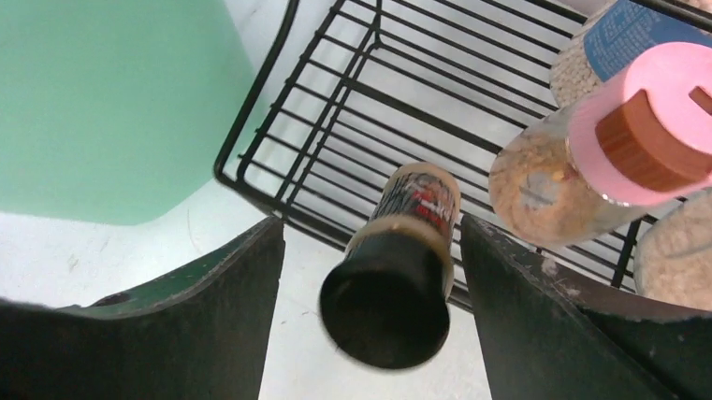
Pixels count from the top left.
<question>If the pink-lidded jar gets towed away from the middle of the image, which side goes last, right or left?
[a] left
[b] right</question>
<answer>[a] left</answer>
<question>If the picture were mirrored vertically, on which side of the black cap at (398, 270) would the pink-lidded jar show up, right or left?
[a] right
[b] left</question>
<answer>[a] right</answer>
